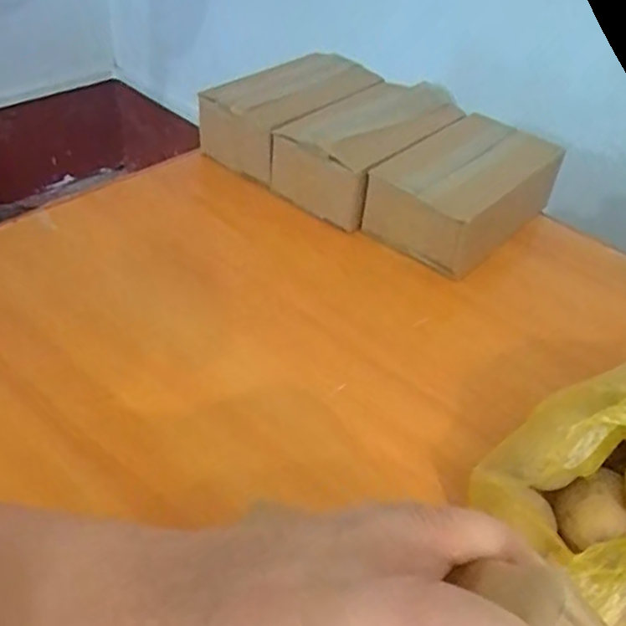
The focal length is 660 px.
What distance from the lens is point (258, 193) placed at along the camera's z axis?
710 mm

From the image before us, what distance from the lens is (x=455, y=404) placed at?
51.8 cm

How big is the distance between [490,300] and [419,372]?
5.01 inches

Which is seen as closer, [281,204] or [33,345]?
[33,345]

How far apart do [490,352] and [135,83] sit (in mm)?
2162

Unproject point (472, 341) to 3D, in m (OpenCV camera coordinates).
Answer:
(0.135, 0.024, 0.555)

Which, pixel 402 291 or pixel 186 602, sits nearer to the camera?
pixel 186 602

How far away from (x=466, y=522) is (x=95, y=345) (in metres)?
0.430

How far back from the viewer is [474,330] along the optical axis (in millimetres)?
565

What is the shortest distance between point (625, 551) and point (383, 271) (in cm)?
34.6

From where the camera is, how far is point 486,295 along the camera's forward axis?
624 mm

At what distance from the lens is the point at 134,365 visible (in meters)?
0.527

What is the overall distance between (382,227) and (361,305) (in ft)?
0.409

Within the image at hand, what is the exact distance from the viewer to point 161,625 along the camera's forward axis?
0.178 m

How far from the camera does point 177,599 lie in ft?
0.606

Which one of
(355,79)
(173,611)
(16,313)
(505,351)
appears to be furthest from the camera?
(355,79)

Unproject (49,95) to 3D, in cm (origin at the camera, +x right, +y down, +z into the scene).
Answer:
(-102.6, -84.7, 256.4)

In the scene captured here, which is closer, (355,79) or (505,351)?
(505,351)

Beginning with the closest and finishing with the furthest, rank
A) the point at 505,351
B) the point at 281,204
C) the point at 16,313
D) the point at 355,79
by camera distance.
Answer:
the point at 505,351 < the point at 16,313 < the point at 281,204 < the point at 355,79

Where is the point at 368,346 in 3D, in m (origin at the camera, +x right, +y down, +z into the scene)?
(0.046, 0.027, 0.543)

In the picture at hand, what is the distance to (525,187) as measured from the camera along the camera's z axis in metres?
0.654

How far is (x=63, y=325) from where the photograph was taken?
58.3 cm

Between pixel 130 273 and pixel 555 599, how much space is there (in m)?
0.531
